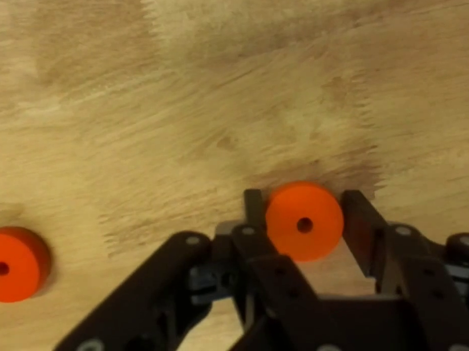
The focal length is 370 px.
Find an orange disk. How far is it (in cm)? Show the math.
Position in the image: (9, 256)
Endpoints: (8, 227), (8, 302)
Size in pixels = 302 - 227 = 75 px
Actual size ~ 3.8 cm
Distance from the camera = focal length * actual size / size in pixels = 370 * 3.8 / 75 = 18.7 cm
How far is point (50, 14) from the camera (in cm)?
16.6
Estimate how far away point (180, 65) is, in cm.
16.8
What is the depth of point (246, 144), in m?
0.172
